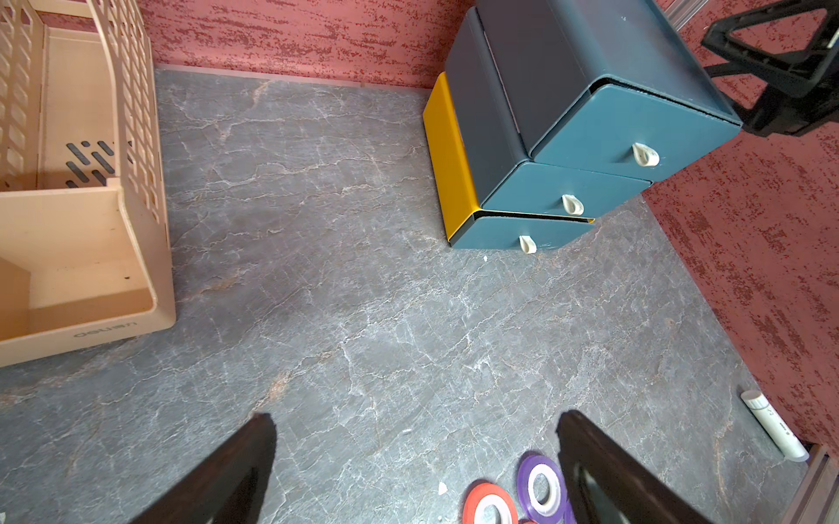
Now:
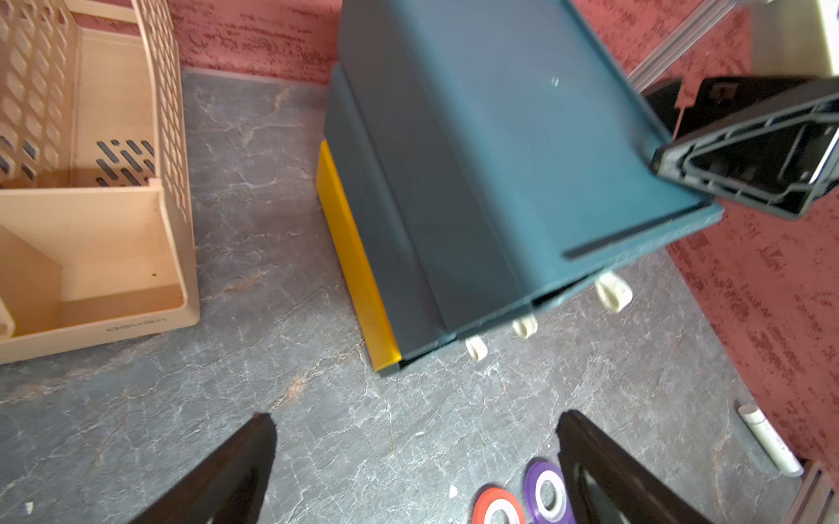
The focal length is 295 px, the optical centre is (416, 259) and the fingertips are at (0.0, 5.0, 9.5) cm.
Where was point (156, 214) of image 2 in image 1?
[117, 215]
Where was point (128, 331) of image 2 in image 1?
[98, 336]
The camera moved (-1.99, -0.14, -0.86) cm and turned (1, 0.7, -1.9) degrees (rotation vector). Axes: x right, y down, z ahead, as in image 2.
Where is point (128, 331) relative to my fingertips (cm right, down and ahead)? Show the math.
In image 1: (98, 336)
Lens distortion: small
With the camera's turn undone = (98, 336) rotated by (-1, -0.7, 1.9) degrees = (86, 332)
Shift in x = 86 − 128 = -42 px
Pixels from centre = 86 − 416 = -330 px
Depth = (focal length × move right − pixels from centre × move ahead) ÷ shift = (295 × (-1.99) − (-330) × (-0.86)) ÷ (-42) = (-587.05 − 283.8) ÷ (-42) = -870.85 ÷ (-42) = 20.7 cm
Right of the camera ≈ -20.3 cm
Down from the camera ≈ 4.7 cm
Offset = (right, down, depth) − fingertips = (-20.3, 4.7, 20.7) − (0.0, 5.0, 9.5) = (-20.3, -0.3, 11.2) cm
Between the fingers? no
